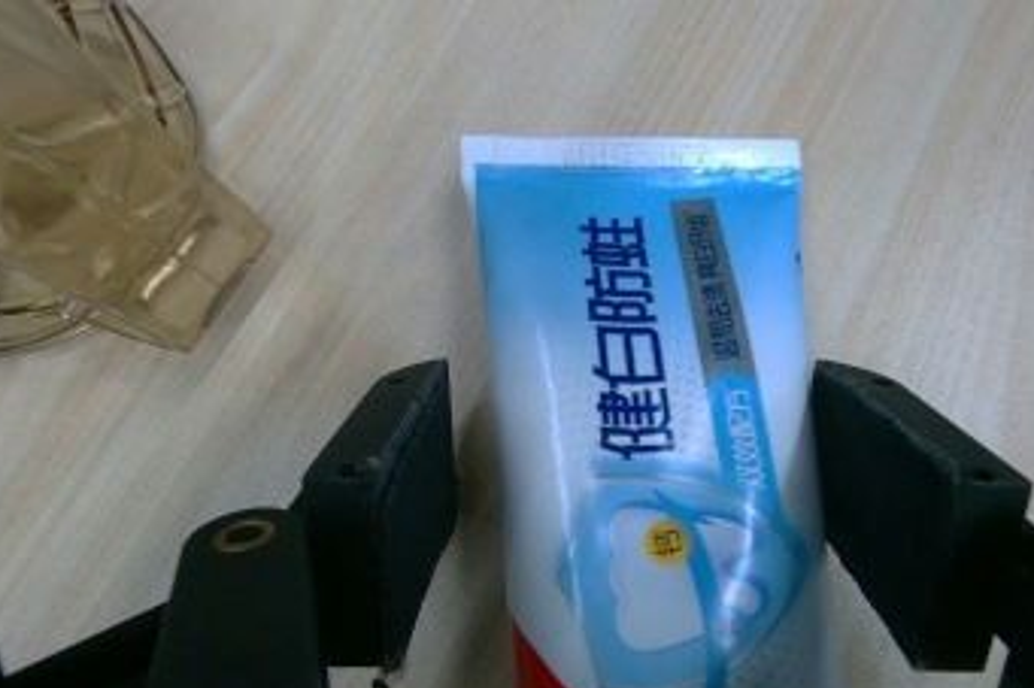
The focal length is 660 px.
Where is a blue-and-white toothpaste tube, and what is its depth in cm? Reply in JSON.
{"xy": [641, 262], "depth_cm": 10.4}
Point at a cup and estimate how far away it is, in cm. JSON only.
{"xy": [92, 234], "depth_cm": 10.2}
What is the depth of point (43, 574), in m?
0.108
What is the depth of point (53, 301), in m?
0.109
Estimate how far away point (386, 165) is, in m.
0.126
